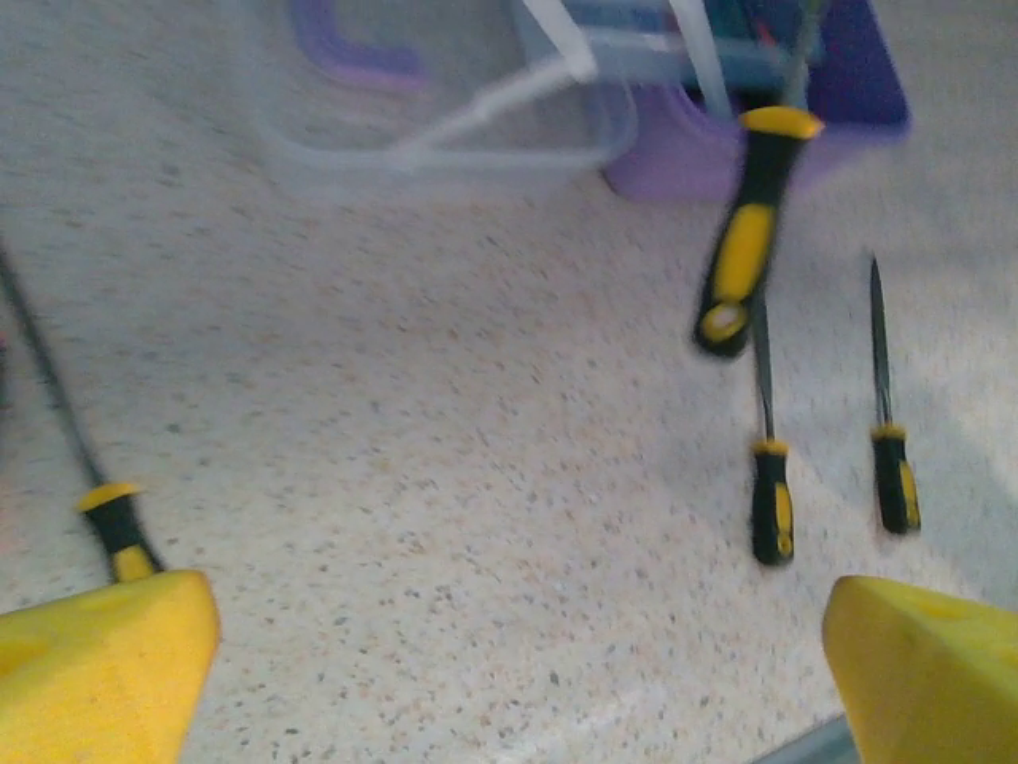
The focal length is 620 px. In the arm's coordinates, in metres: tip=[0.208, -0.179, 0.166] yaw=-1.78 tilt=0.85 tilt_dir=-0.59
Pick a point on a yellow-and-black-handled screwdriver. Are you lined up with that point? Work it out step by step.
Yellow-and-black-handled screwdriver: at (896, 481)
Where the gripper would land if lowered vertically: (358, 584)
Offset right in the image: about 0.274 m
Offset up in the image: about 0.051 m
Image right, in the arm's axes = (cos(yaw), sin(yaw)) = (cos(-1.78), sin(-1.78)) = (-0.208, -0.978)
Image up, in the arm's axes = (-sin(yaw), cos(yaw)) = (0.978, -0.208)
Move = offset right * image right + offset up * image up = 0.274 * (-0.208, -0.978) + 0.051 * (0.978, -0.208) = (-0.007, -0.279) m
Target = tip + move = (0.208, -0.179) + (-0.007, -0.279) = (0.201, -0.458) m
Distance to move = sqrt((-0.007)^2 + (-0.279)^2) = 0.279 m
Lined up (within 0.02 m)? 0.279 >= 0.02, so no
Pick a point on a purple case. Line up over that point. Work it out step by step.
Purple case: at (684, 155)
Where the gripper would land if lowered vertically: (358, 584)
Offset right in the image: about 0.123 m
Offset up in the image: about 0.186 m
Image right, in the arm's axes = (cos(yaw), sin(yaw)) = (cos(-1.78), sin(-1.78)) = (-0.208, -0.978)
Image up, in the arm's axes = (-sin(yaw), cos(yaw)) = (0.978, -0.208)
Move = offset right * image right + offset up * image up = 0.123 * (-0.208, -0.978) + 0.186 * (0.978, -0.208) = (0.156, -0.159) m
Target = tip + move = (0.208, -0.179) + (0.156, -0.159) = (0.364, -0.338) m
Distance to move = sqrt(0.156^2 + (-0.159)^2) = 0.223 m
Lined up already (within 0.02 m)? 0.223 >= 0.02, so no
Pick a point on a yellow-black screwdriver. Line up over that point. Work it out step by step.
Yellow-black screwdriver: at (107, 508)
Where the gripper would land if lowered vertically: (358, 584)
Offset right in the image: about -0.084 m
Offset up in the image: about 0.023 m
Image right, in the arm's axes = (cos(yaw), sin(yaw)) = (cos(-1.78), sin(-1.78)) = (-0.208, -0.978)
Image up, in the arm's axes = (-sin(yaw), cos(yaw)) = (0.978, -0.208)
Move = offset right * image right + offset up * image up = -0.084 * (-0.208, -0.978) + 0.023 * (0.978, -0.208) = (0.040, 0.077) m
Target = tip + move = (0.208, -0.179) + (0.040, 0.077) = (0.248, -0.102) m
Distance to move = sqrt(0.040^2 + 0.077^2) = 0.087 m
Lined up already (within 0.02 m)? 0.087 >= 0.02, so no
